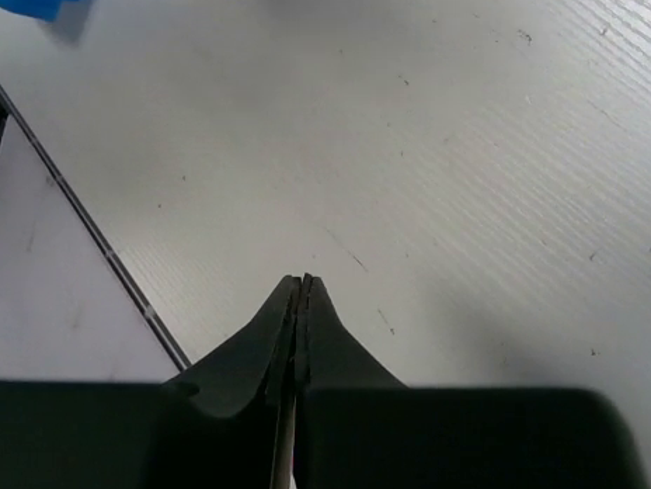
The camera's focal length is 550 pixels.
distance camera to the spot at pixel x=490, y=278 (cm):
25.8
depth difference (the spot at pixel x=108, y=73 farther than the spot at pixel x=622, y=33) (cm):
20.7
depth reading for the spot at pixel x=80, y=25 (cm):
44.0
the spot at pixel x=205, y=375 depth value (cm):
8.3
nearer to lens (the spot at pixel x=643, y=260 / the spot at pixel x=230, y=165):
spot at pixel x=643, y=260
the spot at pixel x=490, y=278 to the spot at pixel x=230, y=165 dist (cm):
18.0
